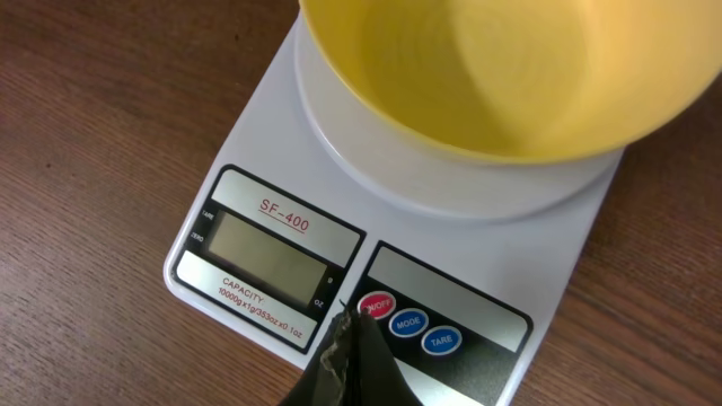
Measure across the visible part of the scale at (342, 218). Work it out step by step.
True span ≈ 15.2 cm
Edges: (217, 158), (558, 300)
Span in the image = √((558 - 217)² + (300 - 158)²) = 369 px
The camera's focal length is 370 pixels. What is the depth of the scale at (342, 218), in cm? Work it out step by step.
Distance from the camera = focal length × true span / span in the image = 370 × 15.2 / 369 = 15.2 cm
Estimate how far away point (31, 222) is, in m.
0.180
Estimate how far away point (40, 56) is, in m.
0.195
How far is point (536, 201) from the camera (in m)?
0.137
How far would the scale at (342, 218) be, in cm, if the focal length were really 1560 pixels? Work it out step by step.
Distance from the camera = focal length × true span / span in the image = 1560 × 15.2 / 369 = 64.3 cm
